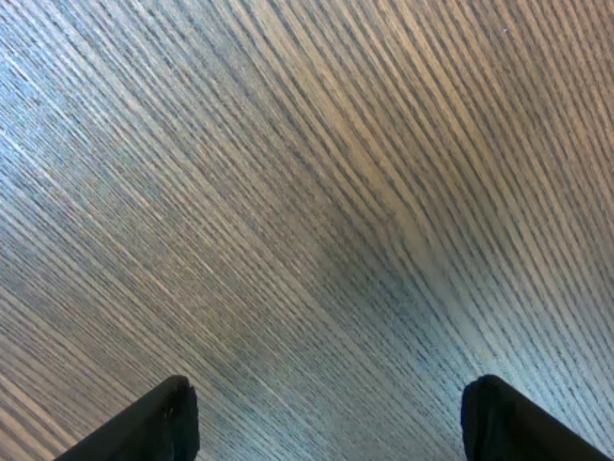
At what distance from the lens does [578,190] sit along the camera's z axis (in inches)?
4.98

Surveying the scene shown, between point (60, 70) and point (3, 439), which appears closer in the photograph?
point (60, 70)

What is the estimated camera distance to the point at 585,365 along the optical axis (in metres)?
0.15

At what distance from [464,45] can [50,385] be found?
15.7cm

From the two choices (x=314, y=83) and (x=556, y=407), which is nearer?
(x=314, y=83)

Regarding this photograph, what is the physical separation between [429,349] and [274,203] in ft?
0.22

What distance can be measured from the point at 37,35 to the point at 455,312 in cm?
13.2

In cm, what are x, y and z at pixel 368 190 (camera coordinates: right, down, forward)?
(1.7, -1.1, 12.8)

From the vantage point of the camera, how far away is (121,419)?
75 millimetres

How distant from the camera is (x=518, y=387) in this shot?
152 millimetres

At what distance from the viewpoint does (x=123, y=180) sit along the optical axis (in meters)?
0.13

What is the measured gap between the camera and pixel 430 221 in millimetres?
130

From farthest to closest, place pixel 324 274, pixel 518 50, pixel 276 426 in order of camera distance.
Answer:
pixel 276 426 > pixel 324 274 > pixel 518 50

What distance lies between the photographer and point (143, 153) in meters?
0.12

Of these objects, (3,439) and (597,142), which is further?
(3,439)

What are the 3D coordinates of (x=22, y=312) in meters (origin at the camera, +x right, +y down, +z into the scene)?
(-0.083, 0.024, 0.143)

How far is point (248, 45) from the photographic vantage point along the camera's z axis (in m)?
0.12

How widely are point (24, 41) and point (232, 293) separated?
0.266 ft

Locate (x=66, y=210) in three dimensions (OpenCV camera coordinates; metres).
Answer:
(-0.064, -0.005, 0.131)

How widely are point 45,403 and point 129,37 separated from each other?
0.382 feet

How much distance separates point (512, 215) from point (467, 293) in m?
0.03

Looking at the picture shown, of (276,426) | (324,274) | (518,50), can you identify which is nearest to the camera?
(518,50)

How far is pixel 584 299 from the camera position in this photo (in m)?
0.14
